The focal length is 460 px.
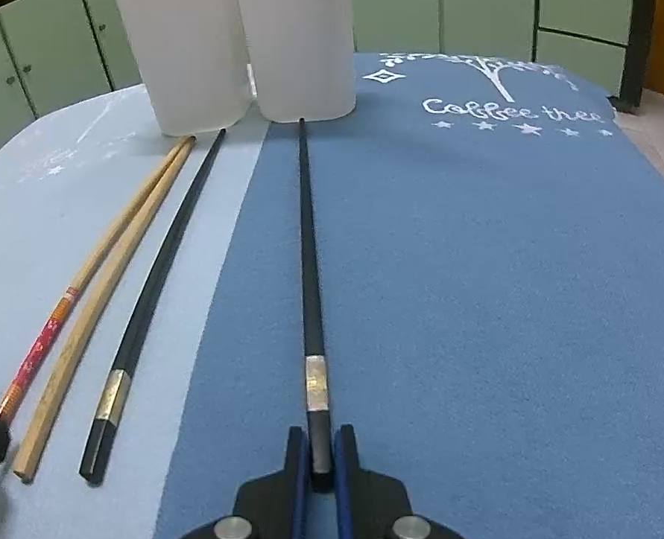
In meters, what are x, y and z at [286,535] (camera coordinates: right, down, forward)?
(-0.008, 0.047, 0.071)

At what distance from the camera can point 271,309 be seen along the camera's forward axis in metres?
0.17

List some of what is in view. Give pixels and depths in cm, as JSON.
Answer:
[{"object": "red-handled chopstick", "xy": [50, 336], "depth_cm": 16.5}, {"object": "dark blue mat", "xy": [542, 328], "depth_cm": 14.8}, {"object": "plain wooden chopstick", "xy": [87, 321], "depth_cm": 16.5}, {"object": "black chopstick", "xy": [154, 298], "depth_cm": 17.8}, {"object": "white two-compartment holder", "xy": [244, 38], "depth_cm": 26.3}]

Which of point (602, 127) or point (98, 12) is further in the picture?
point (98, 12)

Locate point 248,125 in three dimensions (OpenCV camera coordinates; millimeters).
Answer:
(-56, -100, 299)

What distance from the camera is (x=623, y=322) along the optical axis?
146 millimetres

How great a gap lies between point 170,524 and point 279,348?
69mm

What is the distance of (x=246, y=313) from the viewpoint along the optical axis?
166 millimetres

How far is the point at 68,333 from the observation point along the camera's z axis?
0.17m

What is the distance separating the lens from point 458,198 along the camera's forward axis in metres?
0.21

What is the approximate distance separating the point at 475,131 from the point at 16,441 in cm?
28.4

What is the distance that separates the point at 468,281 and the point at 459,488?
8.2cm

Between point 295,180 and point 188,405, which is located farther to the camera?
point 295,180

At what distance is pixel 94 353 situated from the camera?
159 mm

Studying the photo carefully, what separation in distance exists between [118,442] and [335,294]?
0.306ft

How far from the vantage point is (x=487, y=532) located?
0.10m

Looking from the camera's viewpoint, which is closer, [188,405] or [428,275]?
[188,405]

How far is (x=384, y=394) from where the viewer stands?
0.441ft
